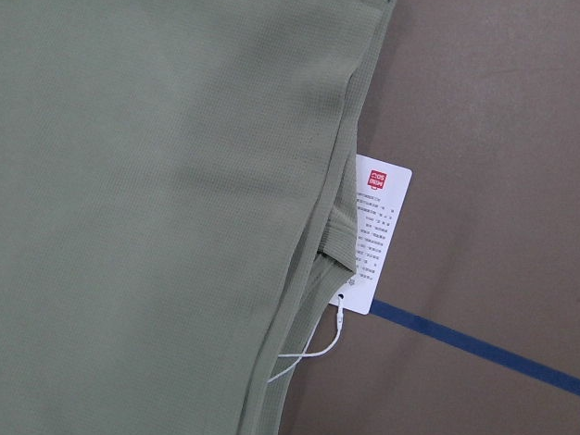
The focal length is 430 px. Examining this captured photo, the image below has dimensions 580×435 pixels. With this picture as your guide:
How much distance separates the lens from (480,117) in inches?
11.06

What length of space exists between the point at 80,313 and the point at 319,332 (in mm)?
158

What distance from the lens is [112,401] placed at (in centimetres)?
27.7

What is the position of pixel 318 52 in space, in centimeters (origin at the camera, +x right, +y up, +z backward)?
(1.9, 11.0, -28.3)

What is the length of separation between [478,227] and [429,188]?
0.132ft

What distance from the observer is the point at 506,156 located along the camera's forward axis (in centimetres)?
27.9

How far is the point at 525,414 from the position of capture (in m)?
0.27

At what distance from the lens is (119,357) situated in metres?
0.28

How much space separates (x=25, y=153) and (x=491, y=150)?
1.024ft

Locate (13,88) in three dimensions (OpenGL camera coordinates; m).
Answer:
(-0.191, 0.089, -0.296)

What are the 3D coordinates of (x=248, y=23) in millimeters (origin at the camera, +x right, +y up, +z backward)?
(-28, 131, -289)

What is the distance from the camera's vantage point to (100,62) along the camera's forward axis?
29.5 centimetres

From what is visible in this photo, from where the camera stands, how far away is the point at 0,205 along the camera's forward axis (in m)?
0.29

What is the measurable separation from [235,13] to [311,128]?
0.09 metres

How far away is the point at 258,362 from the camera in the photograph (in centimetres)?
27.4

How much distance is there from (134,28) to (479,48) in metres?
0.23

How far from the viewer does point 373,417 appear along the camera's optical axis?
0.890 feet

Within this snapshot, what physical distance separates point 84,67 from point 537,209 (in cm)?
31.8
